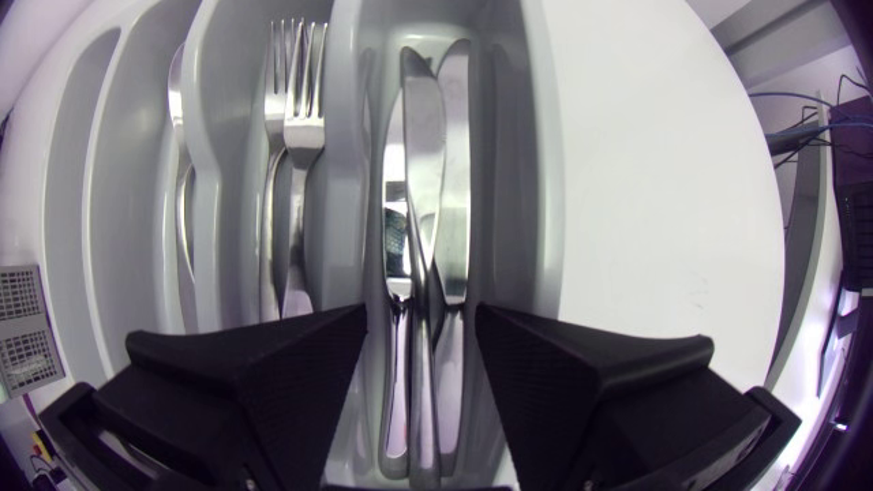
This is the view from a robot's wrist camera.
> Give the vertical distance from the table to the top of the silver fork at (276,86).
2.4cm
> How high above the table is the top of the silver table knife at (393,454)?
1.5cm
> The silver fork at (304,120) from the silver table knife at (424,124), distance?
5.3cm
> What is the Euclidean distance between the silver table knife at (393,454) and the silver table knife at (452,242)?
11.0cm
